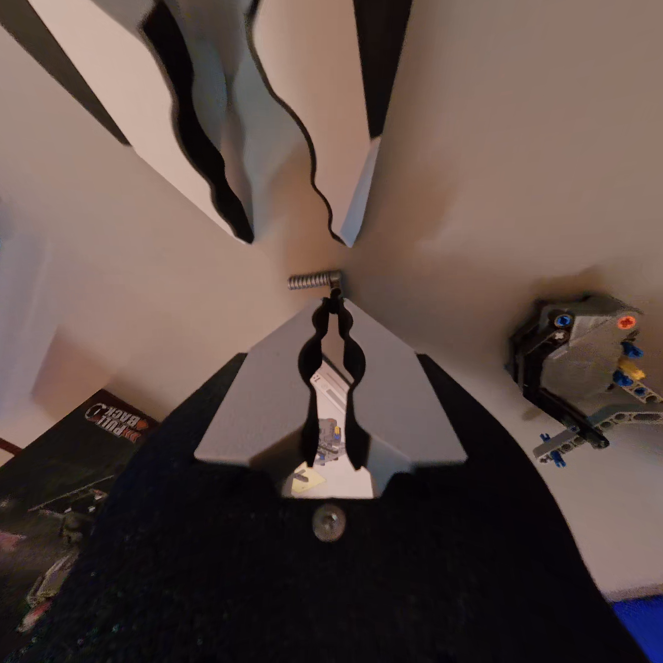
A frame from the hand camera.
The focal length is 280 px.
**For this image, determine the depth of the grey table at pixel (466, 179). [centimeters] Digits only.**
13.6

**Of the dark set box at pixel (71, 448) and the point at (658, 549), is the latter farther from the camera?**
Yes.

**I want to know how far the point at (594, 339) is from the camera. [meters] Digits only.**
0.134

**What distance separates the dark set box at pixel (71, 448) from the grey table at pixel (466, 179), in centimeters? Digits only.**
29.5

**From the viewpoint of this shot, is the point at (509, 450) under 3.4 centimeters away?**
No.

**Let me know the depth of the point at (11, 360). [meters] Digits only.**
0.226

